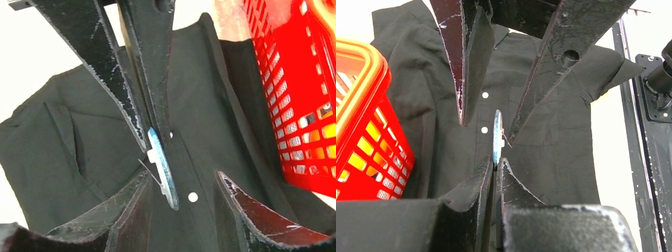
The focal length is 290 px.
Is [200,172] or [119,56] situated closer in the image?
[119,56]

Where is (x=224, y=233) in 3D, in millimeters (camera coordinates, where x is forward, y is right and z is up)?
(107, 22, -42)

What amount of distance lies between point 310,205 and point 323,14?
0.898 ft

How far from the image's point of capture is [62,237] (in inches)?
2.67

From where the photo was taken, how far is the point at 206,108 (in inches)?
15.53

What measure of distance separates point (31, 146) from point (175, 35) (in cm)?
25.1

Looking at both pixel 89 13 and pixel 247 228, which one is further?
pixel 89 13

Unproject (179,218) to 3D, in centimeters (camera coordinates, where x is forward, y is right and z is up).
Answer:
(36.4, 1.5, -12.0)

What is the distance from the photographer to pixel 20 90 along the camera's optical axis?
1.389ft

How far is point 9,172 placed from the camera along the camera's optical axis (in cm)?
37.9

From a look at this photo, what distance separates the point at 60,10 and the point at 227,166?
31.8cm

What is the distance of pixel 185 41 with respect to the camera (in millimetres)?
417

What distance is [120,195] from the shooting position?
0.353ft

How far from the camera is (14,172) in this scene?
1.243ft

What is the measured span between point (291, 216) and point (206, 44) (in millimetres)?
246

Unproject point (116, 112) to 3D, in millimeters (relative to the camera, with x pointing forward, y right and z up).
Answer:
(402, -71, 18)

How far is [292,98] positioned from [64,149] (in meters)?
0.287

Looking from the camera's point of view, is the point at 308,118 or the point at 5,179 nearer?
the point at 308,118

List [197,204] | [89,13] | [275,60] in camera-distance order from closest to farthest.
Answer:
[89,13], [275,60], [197,204]

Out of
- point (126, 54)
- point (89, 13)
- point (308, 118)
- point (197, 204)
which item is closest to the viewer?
point (89, 13)

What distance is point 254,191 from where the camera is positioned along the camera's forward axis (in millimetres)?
365

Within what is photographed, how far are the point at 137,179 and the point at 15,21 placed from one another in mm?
425

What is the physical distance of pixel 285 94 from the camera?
29.4 cm
